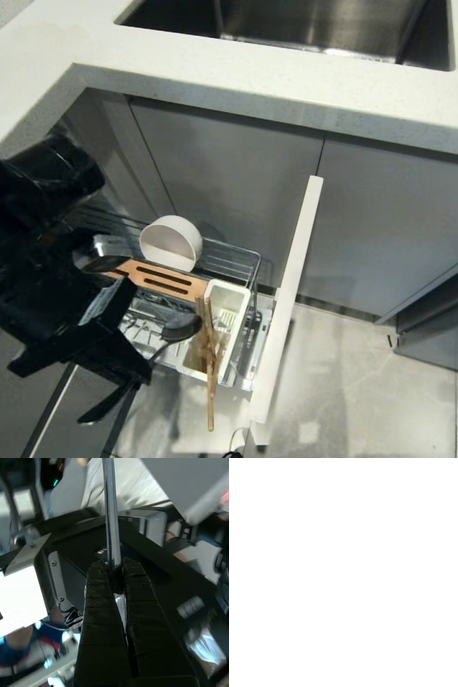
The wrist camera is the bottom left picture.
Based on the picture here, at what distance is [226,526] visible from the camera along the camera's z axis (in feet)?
1.74

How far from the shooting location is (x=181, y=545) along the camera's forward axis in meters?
0.60

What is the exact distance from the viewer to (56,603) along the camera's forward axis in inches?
18.05

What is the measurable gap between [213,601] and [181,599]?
4.3 cm

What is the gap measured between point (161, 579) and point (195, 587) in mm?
49

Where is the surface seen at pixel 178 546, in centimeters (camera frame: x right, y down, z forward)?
(15.8, -6.5, 59.7)

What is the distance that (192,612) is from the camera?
310 millimetres

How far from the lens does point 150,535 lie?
499 millimetres

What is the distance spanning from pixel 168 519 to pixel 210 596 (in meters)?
0.24

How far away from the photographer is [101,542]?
411mm

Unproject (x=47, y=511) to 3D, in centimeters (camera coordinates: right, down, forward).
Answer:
(-25.5, -23.0, 86.2)

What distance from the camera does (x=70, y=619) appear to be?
50.9 centimetres

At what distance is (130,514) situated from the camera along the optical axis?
483 mm

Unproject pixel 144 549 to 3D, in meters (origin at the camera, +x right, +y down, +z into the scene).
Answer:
(0.049, -0.039, 0.393)

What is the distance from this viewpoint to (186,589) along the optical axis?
1.104 ft
